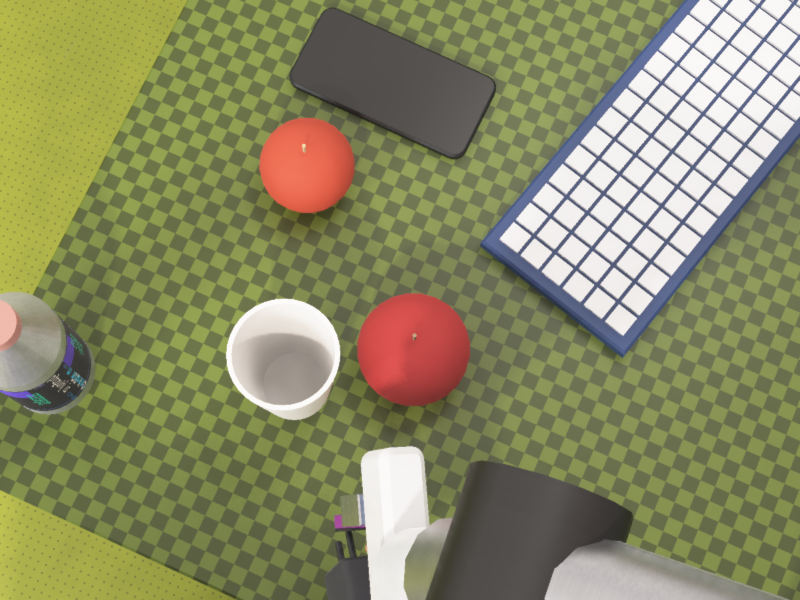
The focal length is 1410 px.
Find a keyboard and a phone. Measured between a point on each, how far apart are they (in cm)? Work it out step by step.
Keyboard: pixel (659, 166), depth ~ 102.8 cm
Phone: pixel (393, 83), depth ~ 104.8 cm
Difference in the image plane ~ 20.4 cm
Depth difference = 104.8 - 102.8 = 2.0 cm
Total distance = sqrt(difference in the image plane**2 + depth difference**2) = sqrt(20.4**2 + 2.0**2) = 20.5 cm
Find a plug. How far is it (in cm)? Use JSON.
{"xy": [348, 574], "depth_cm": 85.5}
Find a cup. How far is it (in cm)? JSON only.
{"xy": [284, 357], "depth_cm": 100.3}
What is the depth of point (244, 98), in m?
1.05
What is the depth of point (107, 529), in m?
0.98
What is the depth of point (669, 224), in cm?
101.4
